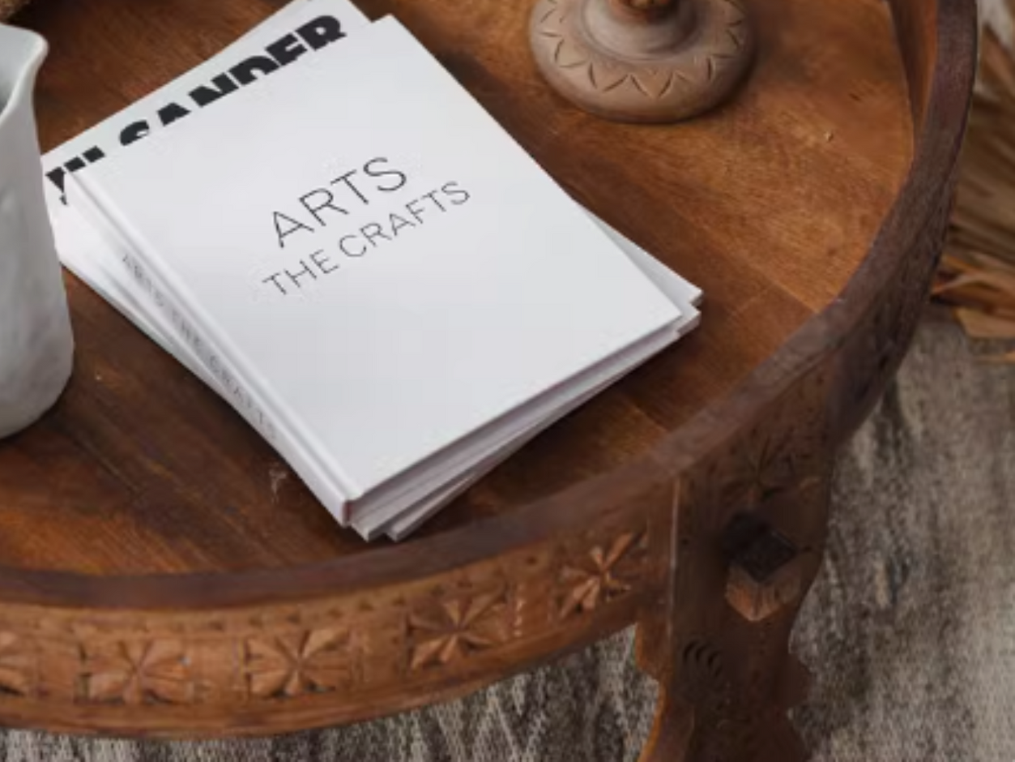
Point 953,353 or point 336,147: which one is farther away from the camera?
[1] point 336,147
[2] point 953,353
Answer: [2] point 953,353
Checking: how far is the white book cover seen at 375,258 from my camera right now?
[1] 0.86 m
[2] 1.72 m
[3] 2.44 m
[4] 1.21 m
Answer: [2] 1.72 m
What's the distance to point 655,48 from the camera position?
[1] 2.82 m
[2] 1.84 m
[3] 4.33 m
Answer: [2] 1.84 m
